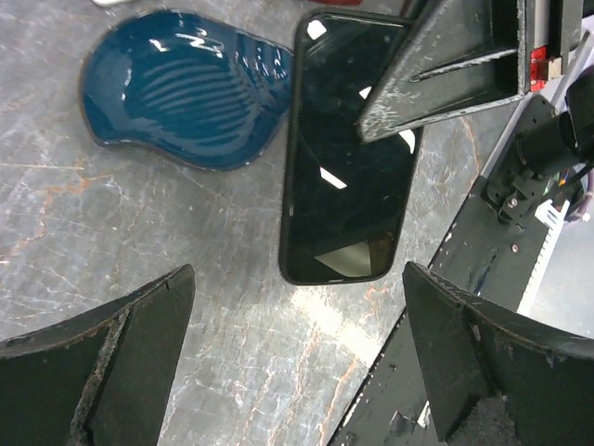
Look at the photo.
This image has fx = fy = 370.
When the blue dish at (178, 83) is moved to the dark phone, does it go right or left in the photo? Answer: right
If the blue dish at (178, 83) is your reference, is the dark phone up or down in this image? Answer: down
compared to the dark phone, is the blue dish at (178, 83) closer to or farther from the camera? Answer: farther
